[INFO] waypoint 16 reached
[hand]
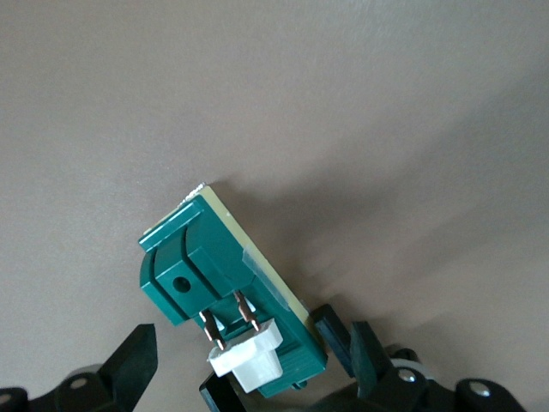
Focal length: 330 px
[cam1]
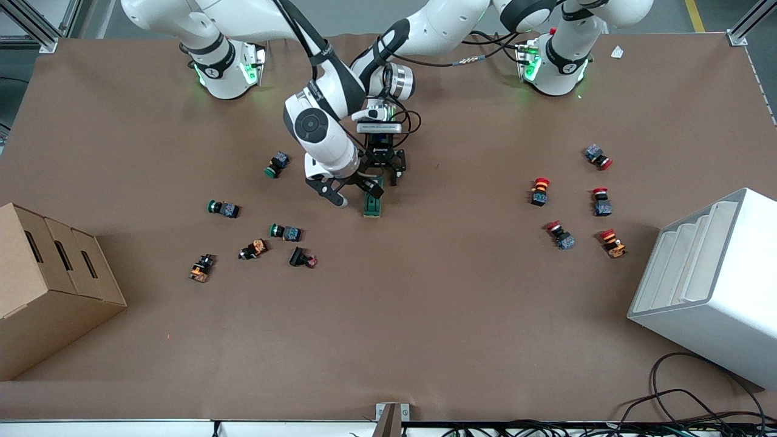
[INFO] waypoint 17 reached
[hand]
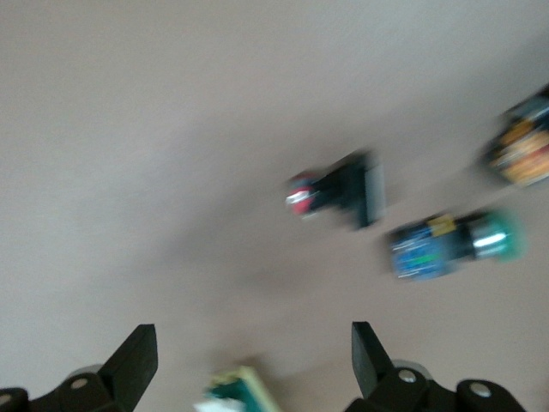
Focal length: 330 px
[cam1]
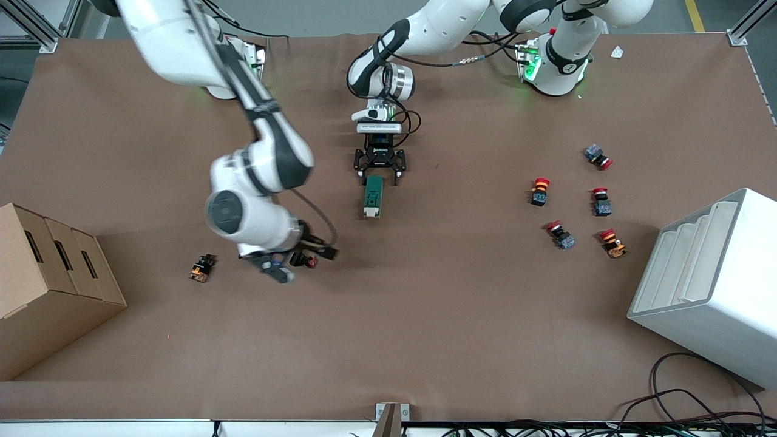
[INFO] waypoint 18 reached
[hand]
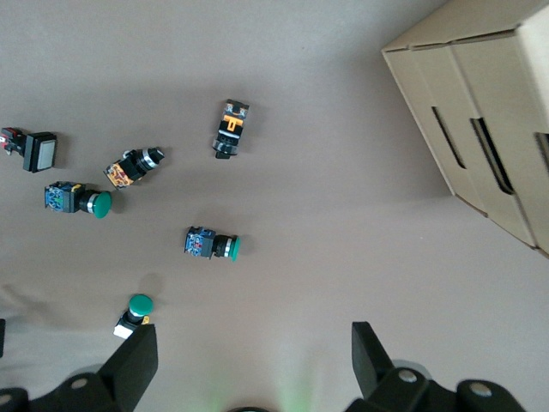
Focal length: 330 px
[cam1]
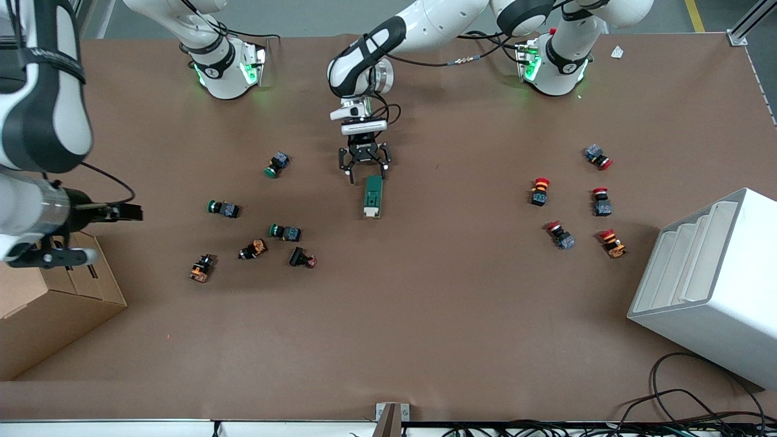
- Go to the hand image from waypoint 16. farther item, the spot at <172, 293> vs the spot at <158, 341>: The spot at <158, 341>.
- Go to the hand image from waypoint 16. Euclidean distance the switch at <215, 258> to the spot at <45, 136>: 5.1 in.
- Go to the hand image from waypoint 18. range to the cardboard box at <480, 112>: 11.2 in.
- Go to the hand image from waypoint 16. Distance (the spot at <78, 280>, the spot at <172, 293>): 4.1 in.
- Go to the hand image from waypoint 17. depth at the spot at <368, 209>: 9.0 in.
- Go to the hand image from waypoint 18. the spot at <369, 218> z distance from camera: 20.2 in.
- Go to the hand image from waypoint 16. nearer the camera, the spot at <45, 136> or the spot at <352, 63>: The spot at <352, 63>.
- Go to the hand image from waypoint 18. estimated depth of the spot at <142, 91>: 16.9 in.
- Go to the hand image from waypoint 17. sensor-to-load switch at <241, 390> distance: 12.5 in.
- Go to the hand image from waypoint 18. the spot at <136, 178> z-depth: 17.8 in.
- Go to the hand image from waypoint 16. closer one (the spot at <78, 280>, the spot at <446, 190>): The spot at <446, 190>.
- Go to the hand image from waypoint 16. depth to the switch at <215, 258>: 6.3 in.
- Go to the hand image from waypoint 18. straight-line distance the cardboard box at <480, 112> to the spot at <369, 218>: 9.9 in.
